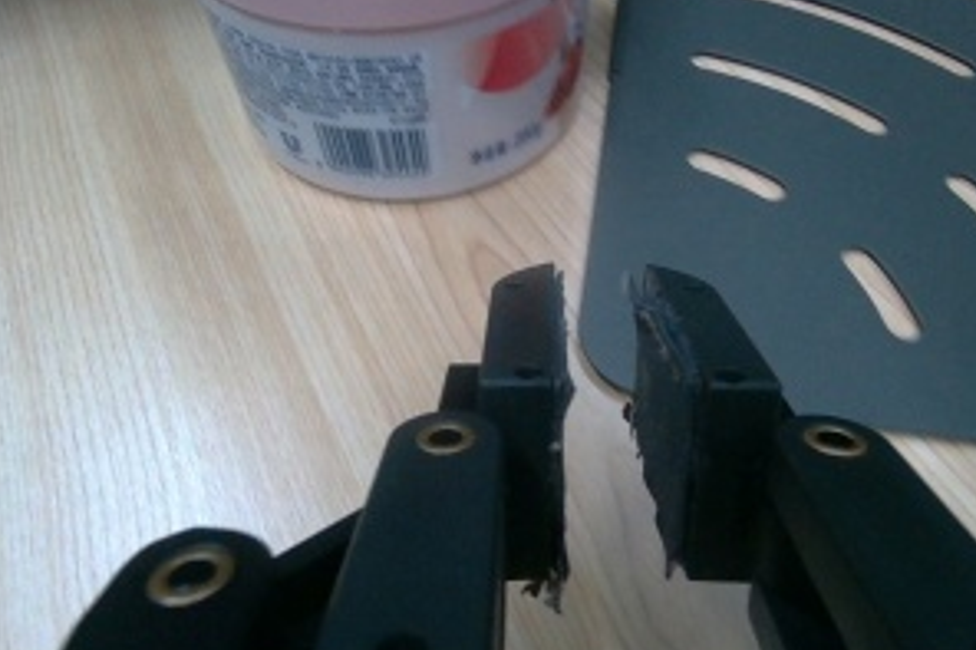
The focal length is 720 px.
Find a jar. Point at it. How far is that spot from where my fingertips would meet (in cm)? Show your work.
Where the fingertips would meet: at (583, 337), depth: about 11.2 cm
Jar: at (397, 8), depth: about 13.6 cm
Forward = object depth - fingertip depth = 13.6 - 11.2 = 2.4 cm
Right of the fingertips: about -3.3 cm
Down from the fingertips: about -6.1 cm
Distance = sqrt(forward^2 + right^2 + down^2) = sqrt(2.4^2 + (-3.3)^2 + (-6.1)^2) = 7.3 cm
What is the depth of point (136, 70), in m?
0.208
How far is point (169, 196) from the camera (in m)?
0.180
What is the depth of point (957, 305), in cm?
16.2
